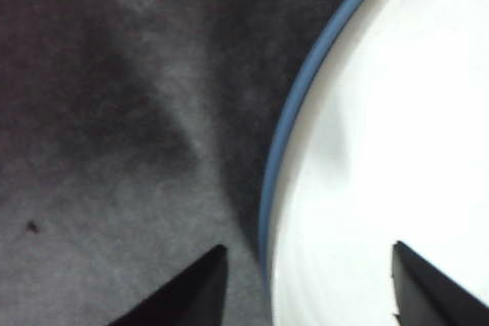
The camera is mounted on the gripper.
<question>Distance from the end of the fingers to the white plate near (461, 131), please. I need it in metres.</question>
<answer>Around 0.084 m.</answer>
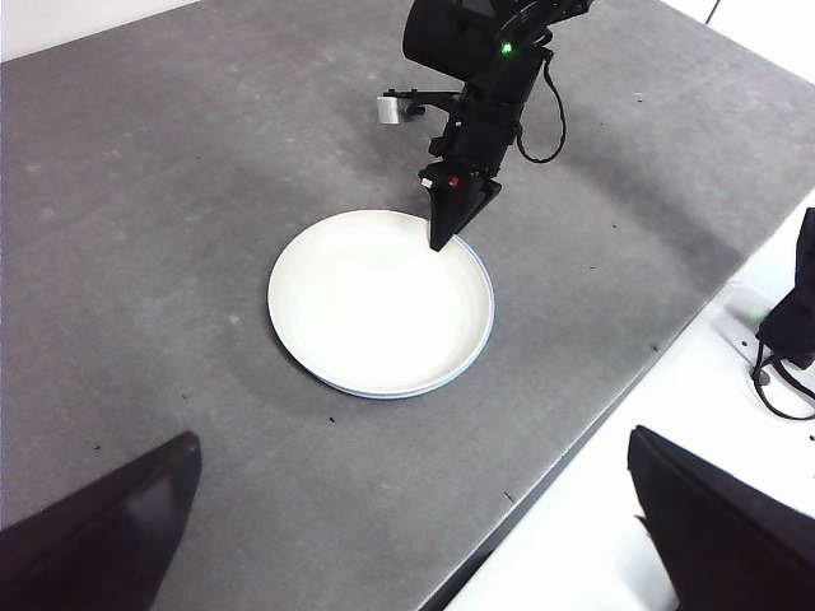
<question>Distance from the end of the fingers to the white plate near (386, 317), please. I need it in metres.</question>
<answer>Around 0.431 m.</answer>
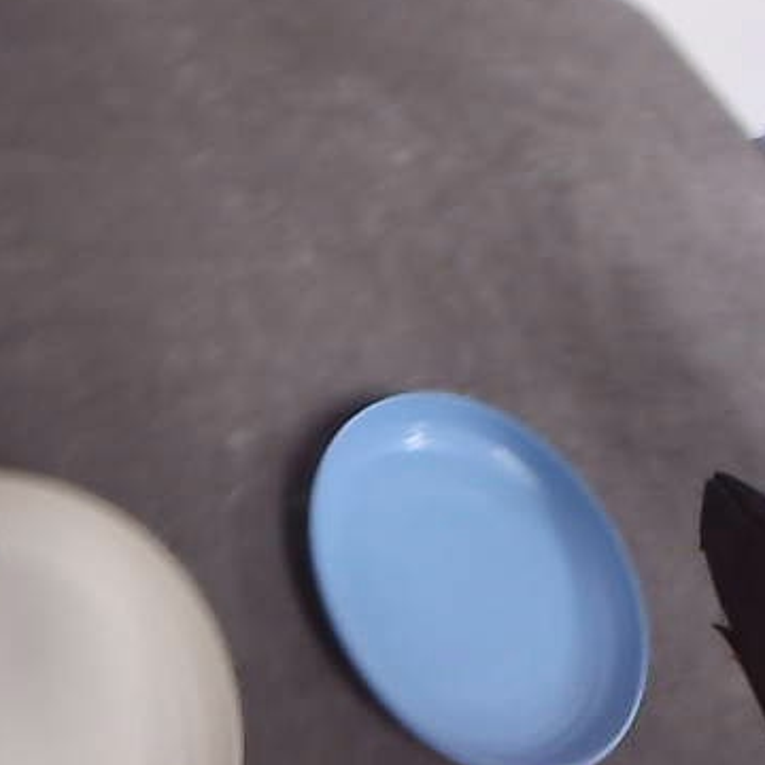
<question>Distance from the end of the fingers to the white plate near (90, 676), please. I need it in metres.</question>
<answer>Around 0.312 m.</answer>
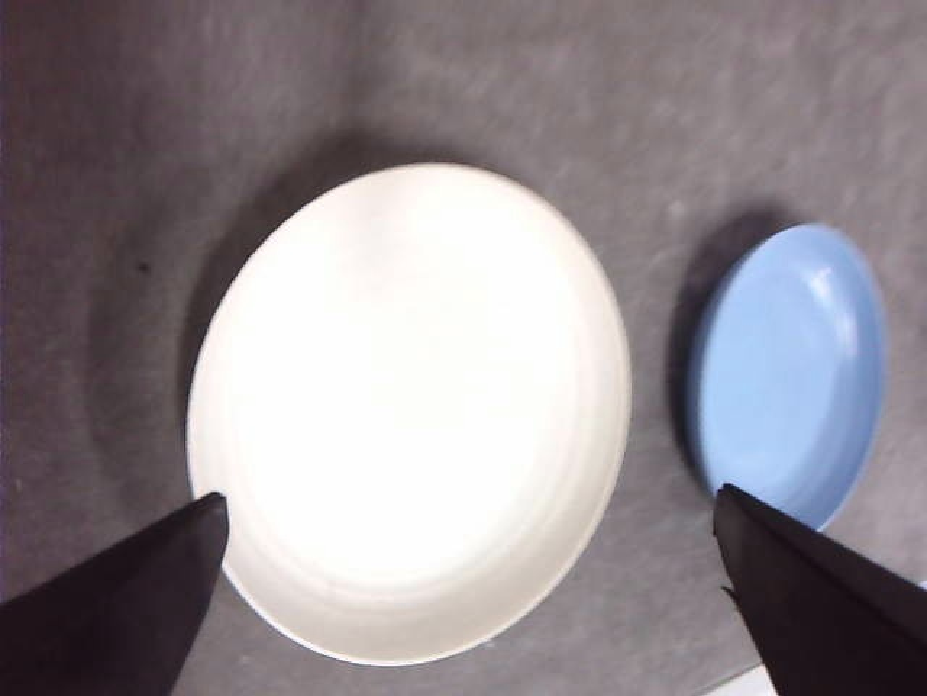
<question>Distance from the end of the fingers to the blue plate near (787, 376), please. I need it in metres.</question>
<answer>Around 0.369 m.</answer>
